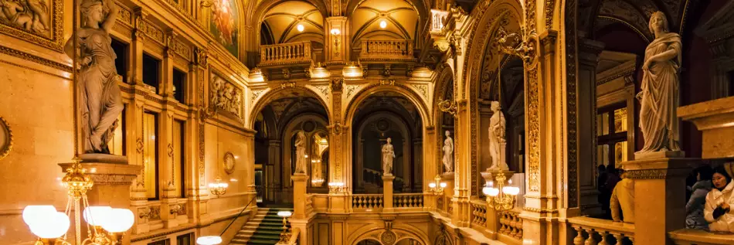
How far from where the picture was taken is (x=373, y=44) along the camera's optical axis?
19000 millimetres

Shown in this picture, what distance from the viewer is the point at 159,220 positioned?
1248 centimetres

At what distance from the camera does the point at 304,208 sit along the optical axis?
15680mm

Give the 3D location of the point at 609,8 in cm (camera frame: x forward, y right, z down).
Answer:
(923, 476, -222)

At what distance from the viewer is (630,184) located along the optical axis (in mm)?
5738

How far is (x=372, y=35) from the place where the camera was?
24.6 m

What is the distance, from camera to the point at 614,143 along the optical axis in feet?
43.0

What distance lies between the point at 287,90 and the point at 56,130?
11.5 metres

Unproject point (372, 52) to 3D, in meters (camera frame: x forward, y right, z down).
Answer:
(18.94, 0.20, -2.82)

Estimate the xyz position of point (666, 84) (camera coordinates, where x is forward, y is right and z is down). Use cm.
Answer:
(491, 312, -39)

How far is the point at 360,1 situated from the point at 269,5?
13.0 feet

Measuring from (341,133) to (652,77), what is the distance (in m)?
14.9

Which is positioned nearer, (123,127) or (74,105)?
(74,105)

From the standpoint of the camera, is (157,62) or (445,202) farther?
(445,202)

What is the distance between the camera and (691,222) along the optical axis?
18.1ft

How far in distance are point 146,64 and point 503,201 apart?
9793mm

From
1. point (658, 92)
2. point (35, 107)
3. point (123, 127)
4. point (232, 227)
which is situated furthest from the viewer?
point (232, 227)

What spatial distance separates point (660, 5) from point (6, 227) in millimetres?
12230

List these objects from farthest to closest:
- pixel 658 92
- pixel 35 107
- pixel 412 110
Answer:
1. pixel 412 110
2. pixel 35 107
3. pixel 658 92

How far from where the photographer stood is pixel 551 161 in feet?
24.1

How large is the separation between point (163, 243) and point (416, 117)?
15.6 m

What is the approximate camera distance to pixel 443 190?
16.2 m

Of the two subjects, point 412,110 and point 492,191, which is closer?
point 492,191
